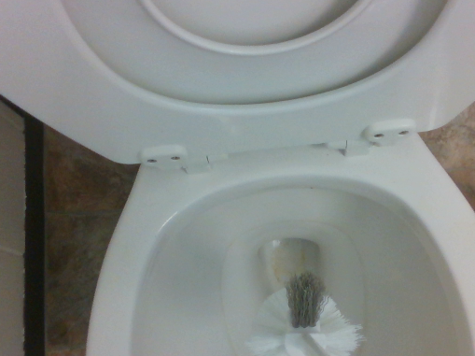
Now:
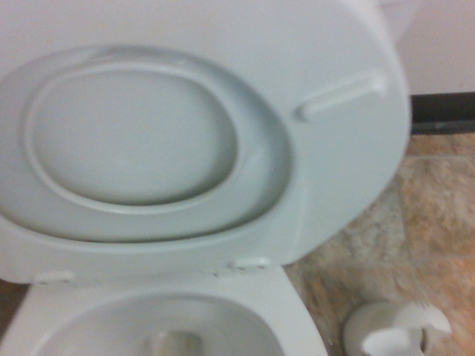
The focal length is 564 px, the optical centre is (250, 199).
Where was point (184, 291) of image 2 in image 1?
[306, 173]
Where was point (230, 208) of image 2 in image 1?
[373, 39]
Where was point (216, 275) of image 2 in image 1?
[344, 151]
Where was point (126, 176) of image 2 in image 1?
out of view
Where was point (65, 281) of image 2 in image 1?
[175, 160]
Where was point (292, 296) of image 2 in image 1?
[438, 173]
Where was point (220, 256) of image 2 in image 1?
[354, 117]
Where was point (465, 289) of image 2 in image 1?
out of view
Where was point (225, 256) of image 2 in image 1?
[360, 117]
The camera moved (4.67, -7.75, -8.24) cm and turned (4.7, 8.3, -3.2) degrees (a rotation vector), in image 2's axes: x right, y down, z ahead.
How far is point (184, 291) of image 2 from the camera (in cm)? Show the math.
Same point in image 1: (306, 173)
Lens distortion: small
Without the rotation = (306, 173) rotated by (-4.7, -8.3, 3.2) degrees = (224, 220)
Disparity in y = 220 - 291 = -71 px
Pixels from centre = 220 - 199 = 21 px
Depth = (focal length * move down - pixels from centre * move ahead) / disparity = (564 * (-7.75) - 21 * (-8.24)) / (-71) = (-4371 - (-173.04)) / (-71) = -4197.96 / (-71) = 59.1 cm
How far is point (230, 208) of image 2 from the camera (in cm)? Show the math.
Same point in image 1: (373, 39)
Lens distortion: small
Without the rotation = (373, 39) rotated by (-4.7, -8.3, 3.2) degrees = (295, 95)
Disparity in y = 95 - 208 = -113 px
Pixels from centre = 95 - 199 = -104 px
Depth = (focal length * move down - pixels from centre * move ahead) / disparity = (564 * (-7.75) - (-104) * (-8.24)) / (-113) = (-4371 - 856.96) / (-113) = -5227.96 / (-113) = 46.3 cm
